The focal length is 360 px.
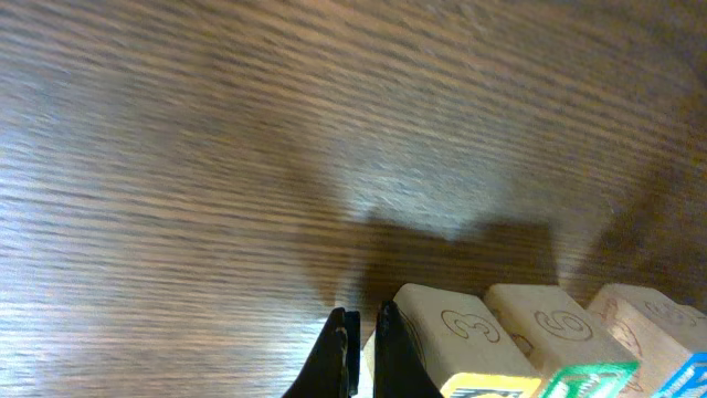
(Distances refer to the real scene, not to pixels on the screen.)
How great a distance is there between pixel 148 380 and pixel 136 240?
0.05 m

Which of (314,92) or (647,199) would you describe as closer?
(314,92)

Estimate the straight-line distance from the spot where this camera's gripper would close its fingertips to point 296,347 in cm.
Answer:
2.1

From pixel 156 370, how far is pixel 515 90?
11.6 cm

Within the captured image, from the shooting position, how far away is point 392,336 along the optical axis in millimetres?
76

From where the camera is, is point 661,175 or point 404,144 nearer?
point 404,144

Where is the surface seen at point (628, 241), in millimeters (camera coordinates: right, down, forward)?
(93, 14, 120)

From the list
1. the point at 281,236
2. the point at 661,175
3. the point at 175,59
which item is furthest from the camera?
the point at 661,175

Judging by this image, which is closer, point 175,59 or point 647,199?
point 175,59

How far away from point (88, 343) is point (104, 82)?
64mm

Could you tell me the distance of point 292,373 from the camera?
109 millimetres

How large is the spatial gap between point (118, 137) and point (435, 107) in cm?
6.5

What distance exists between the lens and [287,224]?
0.09m

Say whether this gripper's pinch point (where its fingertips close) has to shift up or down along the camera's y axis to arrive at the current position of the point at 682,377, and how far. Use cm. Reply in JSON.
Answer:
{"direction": "down", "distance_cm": 1.9}

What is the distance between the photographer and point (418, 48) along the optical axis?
0.241ft

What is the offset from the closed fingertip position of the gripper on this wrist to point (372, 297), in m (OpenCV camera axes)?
(0.006, -0.006, 0.008)

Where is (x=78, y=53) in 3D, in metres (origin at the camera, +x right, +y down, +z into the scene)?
(-0.047, -0.025, 0.060)

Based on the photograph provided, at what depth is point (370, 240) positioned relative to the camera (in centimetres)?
9.3

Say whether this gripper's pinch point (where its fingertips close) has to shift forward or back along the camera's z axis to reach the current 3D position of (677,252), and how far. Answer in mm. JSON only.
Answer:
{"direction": "forward", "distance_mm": 35}

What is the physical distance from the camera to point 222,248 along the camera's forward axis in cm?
8.4

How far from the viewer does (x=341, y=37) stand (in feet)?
0.23

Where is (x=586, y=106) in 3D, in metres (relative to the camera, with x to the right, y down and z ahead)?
(0.059, -0.024, 0.090)

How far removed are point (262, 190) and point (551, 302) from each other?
3.66 inches

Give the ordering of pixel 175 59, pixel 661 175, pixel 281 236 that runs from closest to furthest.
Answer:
pixel 175 59 → pixel 281 236 → pixel 661 175

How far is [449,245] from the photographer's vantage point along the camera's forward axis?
10.1cm

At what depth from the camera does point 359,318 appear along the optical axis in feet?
0.33
